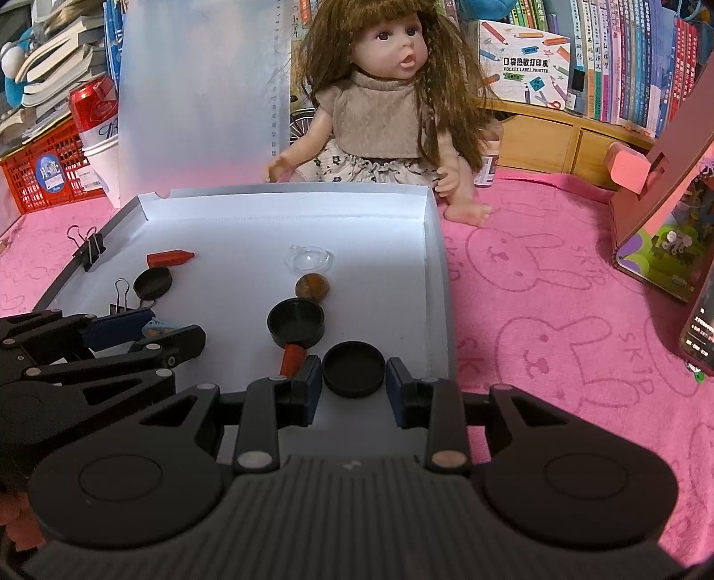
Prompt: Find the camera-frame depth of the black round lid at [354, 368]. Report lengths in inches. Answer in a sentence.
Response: The black round lid at [354, 368] is at a depth of 6.8 in.

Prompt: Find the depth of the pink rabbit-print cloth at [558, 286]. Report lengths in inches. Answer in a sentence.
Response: The pink rabbit-print cloth at [558, 286] is at a depth of 8.7 in.

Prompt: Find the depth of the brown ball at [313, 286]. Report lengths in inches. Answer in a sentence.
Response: The brown ball at [313, 286] is at a depth of 8.2 in.

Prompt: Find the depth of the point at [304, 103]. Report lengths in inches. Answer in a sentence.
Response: The point at [304, 103] is at a depth of 12.4 in.

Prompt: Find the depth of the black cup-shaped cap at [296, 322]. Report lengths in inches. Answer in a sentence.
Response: The black cup-shaped cap at [296, 322] is at a depth of 7.7 in.

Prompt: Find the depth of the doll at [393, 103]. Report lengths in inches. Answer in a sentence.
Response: The doll at [393, 103] is at a depth of 10.5 in.

